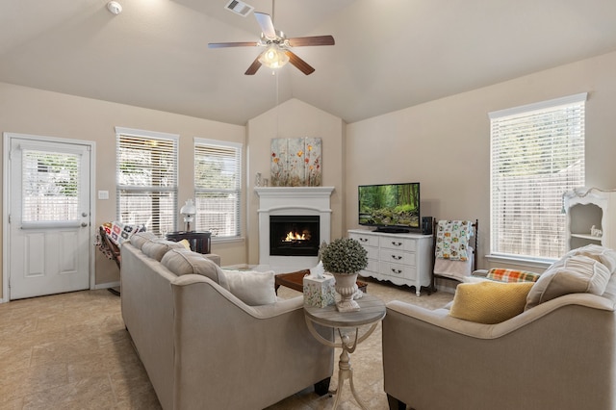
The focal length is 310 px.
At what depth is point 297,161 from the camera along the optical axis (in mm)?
5629

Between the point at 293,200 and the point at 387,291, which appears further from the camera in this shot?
the point at 293,200

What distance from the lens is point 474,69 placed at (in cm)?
375

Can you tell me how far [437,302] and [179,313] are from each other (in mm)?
3341

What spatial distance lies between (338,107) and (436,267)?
9.82ft

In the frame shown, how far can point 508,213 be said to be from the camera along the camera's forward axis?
12.6 feet

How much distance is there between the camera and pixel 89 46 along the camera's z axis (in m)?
3.71

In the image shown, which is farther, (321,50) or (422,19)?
(321,50)

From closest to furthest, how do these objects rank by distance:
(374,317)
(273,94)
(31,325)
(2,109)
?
(374,317), (31,325), (2,109), (273,94)

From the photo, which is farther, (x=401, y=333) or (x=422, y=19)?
(x=422, y=19)

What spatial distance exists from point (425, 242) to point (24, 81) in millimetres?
5485

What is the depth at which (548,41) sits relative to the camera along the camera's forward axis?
3148mm

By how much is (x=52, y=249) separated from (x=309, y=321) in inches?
163

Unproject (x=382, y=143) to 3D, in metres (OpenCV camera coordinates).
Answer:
(1.22, -1.00, 5.12)

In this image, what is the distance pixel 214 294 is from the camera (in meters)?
1.53

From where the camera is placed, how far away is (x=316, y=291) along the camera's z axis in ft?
5.71

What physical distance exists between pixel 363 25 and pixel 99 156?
13.0 feet

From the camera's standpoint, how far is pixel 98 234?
4180mm

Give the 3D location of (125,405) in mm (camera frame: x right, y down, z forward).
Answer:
(-1105, 1216, 1899)

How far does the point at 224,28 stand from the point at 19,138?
2.89m

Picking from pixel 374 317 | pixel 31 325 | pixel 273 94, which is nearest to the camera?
pixel 374 317

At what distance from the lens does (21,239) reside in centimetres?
395

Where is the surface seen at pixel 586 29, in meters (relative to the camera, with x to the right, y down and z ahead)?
(2.61, -1.64, 2.94)
